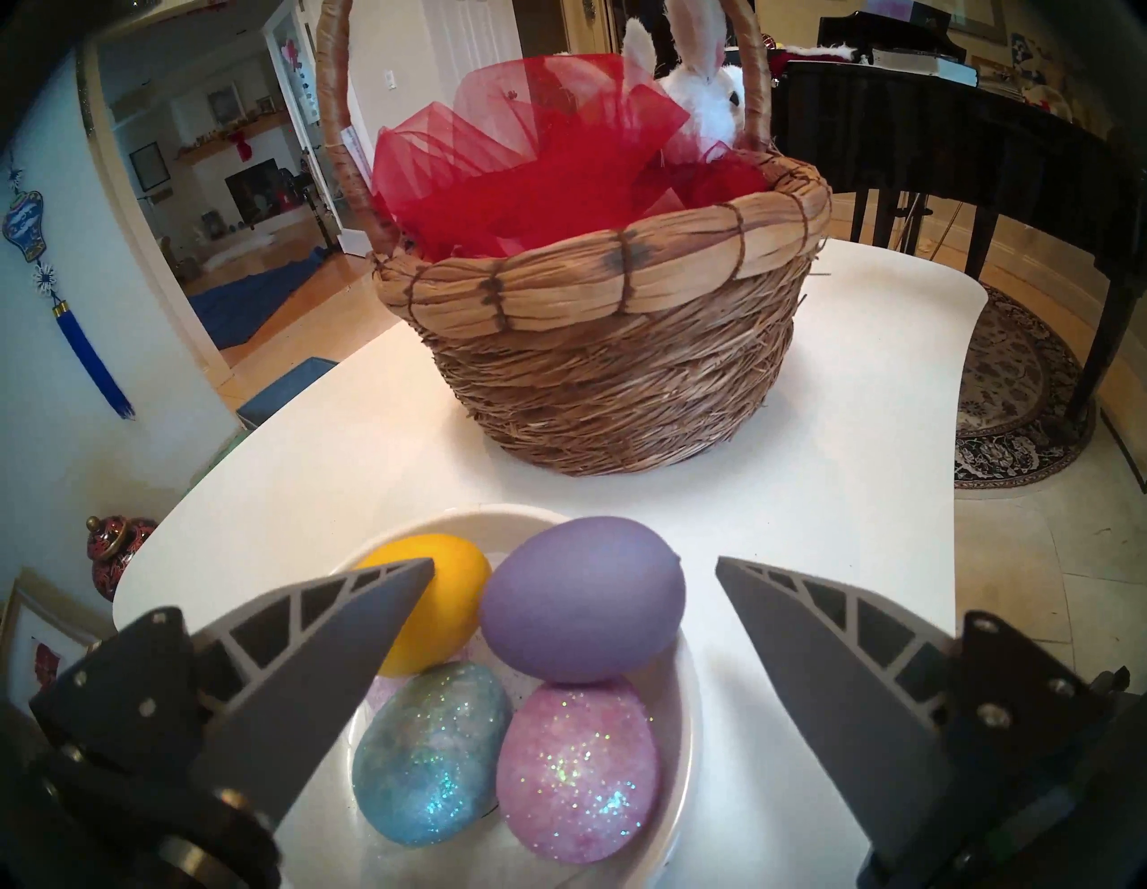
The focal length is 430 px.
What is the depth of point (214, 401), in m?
1.143
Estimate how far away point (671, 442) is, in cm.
21.6
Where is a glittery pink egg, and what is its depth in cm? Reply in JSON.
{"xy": [579, 754], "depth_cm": 9.3}
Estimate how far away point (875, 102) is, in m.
0.756
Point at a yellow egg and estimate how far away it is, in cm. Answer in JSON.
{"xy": [440, 625], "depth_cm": 12.1}
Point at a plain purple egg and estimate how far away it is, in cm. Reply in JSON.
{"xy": [583, 603], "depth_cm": 9.6}
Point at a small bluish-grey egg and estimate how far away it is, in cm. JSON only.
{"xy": [424, 770], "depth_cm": 9.9}
